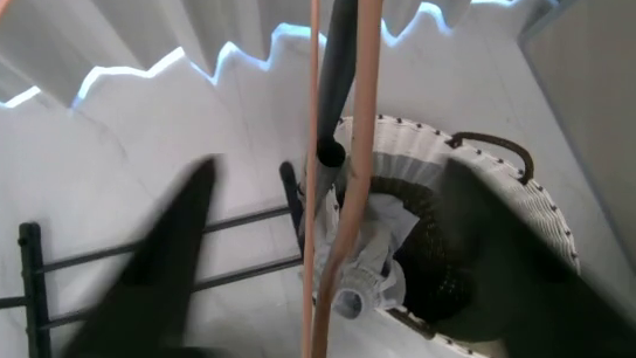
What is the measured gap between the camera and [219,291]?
99.5 centimetres

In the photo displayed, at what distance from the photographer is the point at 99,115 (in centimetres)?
107.1

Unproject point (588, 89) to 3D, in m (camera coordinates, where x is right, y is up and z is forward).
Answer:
(0.755, 0.250, 1.084)

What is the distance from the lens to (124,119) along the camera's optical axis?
3.526 feet

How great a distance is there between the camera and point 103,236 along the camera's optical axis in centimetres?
100.0

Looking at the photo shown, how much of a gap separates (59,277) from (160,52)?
680mm

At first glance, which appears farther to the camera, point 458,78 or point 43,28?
point 458,78

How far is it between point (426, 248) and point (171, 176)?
72.8cm

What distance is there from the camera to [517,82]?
1.209 m

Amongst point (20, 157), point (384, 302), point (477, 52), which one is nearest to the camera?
point (384, 302)

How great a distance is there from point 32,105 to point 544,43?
5.076 feet

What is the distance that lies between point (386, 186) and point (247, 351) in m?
0.557

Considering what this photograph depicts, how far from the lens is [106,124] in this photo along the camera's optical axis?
106.7 centimetres

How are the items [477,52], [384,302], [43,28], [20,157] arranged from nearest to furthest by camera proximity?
[384,302] → [43,28] → [20,157] → [477,52]

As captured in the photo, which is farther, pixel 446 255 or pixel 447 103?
pixel 447 103

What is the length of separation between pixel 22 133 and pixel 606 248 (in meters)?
1.709

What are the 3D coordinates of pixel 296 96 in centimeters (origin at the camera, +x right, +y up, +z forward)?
(-6.9, 24.9, 114.0)

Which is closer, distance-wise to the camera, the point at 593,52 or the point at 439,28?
the point at 593,52

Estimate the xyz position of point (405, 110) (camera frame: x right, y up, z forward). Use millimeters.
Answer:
(260, 208, 1162)

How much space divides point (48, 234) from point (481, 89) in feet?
4.363

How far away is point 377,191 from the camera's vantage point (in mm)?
997

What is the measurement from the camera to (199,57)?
1.061m

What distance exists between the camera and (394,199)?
1.017m
